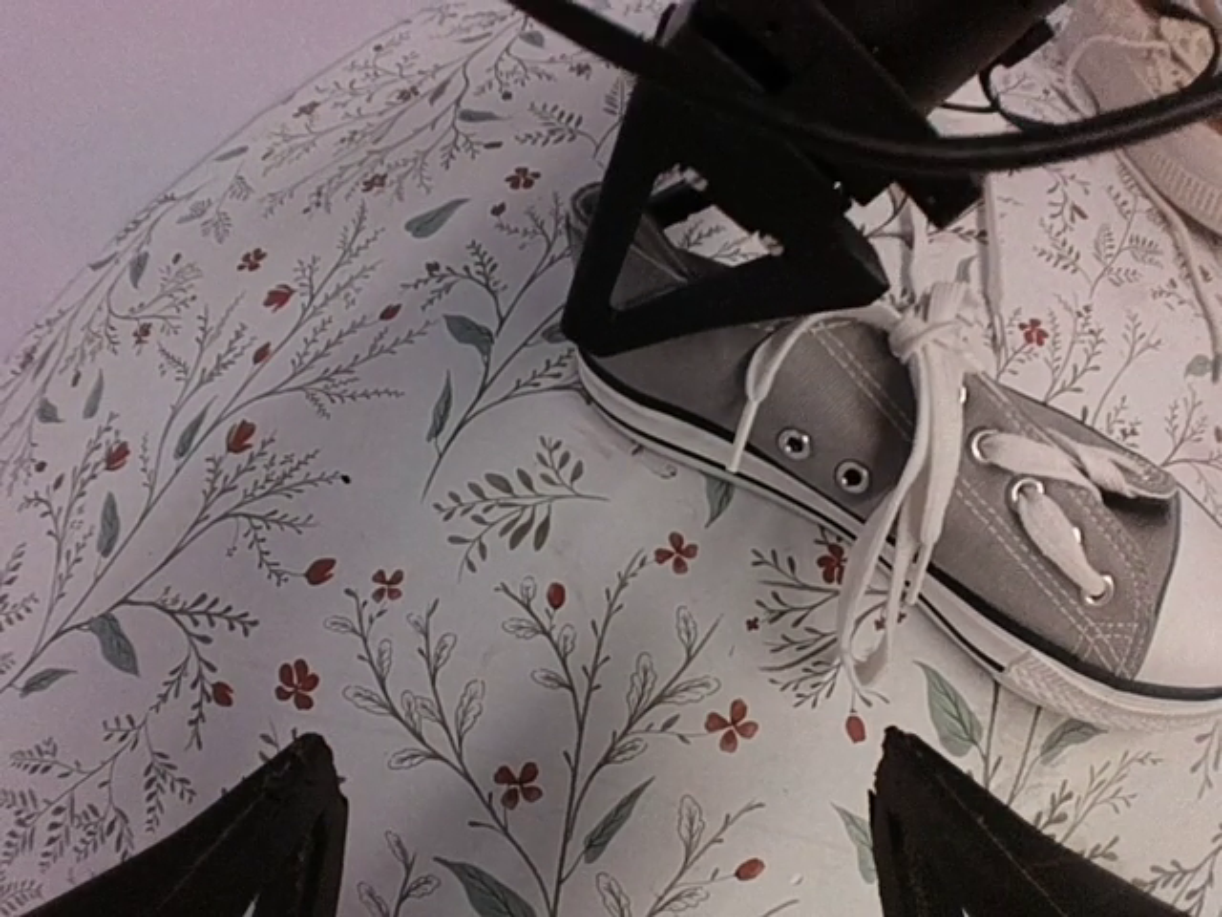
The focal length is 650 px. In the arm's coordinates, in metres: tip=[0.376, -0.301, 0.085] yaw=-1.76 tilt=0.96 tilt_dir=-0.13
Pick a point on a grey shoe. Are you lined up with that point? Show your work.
Grey shoe: pixel (1066, 554)
Going straight down, the gripper lands at: (632, 780)
Error right in the picture ≈ 0.111 m
Error up in the picture ≈ 0.042 m
Picture right, in the arm's axes = (cos(yaw), sin(yaw)) = (cos(-1.76), sin(-1.76)) = (-0.188, -0.982)
Picture up, in the arm's axes = (-sin(yaw), cos(yaw)) = (0.982, -0.188)
Move = error right * picture right + error up * picture up = 0.111 * (-0.188, -0.982) + 0.042 * (0.982, -0.188) = (0.020, -0.117) m
Target = tip + move = (0.376, -0.301) + (0.020, -0.117) = (0.396, -0.418) m
Length of the move = sqrt(0.020^2 + (-0.117)^2) = 0.119 m
Lined up (within 0.02 m)? 0.119 >= 0.02, so no
